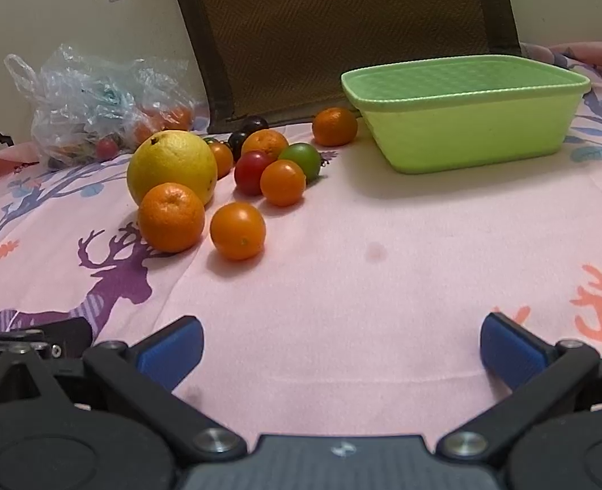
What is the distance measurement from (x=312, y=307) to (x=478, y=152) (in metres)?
0.154

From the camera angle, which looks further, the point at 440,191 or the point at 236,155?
the point at 236,155

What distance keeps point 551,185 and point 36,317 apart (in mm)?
320

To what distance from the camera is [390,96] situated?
0.377 metres

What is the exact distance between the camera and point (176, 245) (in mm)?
239

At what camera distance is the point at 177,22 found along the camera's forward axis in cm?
48.1

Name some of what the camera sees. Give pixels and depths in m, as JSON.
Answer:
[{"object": "oranges", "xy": [170, 217], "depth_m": 0.233}]

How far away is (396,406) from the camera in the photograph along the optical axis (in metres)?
0.134

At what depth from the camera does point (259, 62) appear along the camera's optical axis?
48.0 centimetres

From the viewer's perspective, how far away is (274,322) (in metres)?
0.181

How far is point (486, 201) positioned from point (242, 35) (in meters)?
0.380

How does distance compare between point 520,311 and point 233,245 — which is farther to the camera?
point 233,245

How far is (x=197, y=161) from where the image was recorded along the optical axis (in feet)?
0.879

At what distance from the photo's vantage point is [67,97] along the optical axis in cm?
47.0

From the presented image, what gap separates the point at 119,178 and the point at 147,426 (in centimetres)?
38.6

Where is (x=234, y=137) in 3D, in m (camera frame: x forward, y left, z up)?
(0.352, 0.058, 0.091)

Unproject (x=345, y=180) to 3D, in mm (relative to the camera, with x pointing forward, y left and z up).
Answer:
(282, -30, 44)

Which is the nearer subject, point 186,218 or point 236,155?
point 186,218
